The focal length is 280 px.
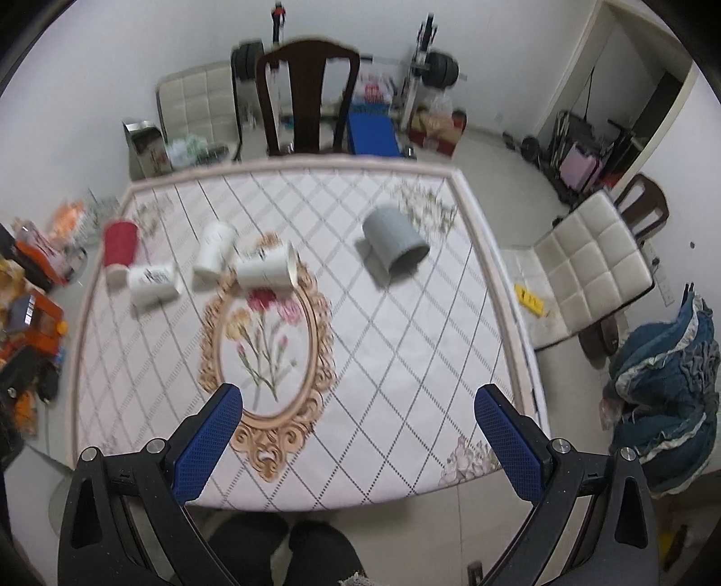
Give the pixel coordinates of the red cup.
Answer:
(120, 247)

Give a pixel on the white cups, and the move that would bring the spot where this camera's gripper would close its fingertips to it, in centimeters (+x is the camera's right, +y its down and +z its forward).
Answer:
(152, 281), offset (-34.0, -7.8, 23.5)

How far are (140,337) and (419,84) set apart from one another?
7.234ft

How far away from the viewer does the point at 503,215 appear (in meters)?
1.697

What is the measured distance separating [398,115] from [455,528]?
8.744ft

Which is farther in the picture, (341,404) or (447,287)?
(447,287)

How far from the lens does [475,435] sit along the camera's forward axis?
384mm

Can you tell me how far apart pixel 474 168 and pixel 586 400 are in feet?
6.145

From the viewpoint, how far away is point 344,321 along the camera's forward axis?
0.440 meters

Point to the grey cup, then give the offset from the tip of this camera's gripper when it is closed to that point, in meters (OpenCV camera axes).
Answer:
(395, 244), offset (0.057, -0.134, 0.296)

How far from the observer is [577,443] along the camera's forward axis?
3.517ft

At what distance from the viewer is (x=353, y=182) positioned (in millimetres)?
580

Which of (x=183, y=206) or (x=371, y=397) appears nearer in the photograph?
(x=371, y=397)

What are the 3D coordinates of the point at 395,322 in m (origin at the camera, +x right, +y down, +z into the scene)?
(0.060, 0.025, 0.450)

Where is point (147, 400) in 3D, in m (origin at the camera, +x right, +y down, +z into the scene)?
(-0.345, 0.154, 0.337)

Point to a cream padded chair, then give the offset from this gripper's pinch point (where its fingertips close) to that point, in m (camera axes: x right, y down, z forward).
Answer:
[586,266], offset (0.816, -0.180, 0.613)

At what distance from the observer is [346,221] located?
1.733ft

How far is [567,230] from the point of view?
0.802 m

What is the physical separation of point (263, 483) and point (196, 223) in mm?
500

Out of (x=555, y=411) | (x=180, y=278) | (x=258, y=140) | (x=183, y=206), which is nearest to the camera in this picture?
(x=180, y=278)

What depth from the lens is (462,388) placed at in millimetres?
416
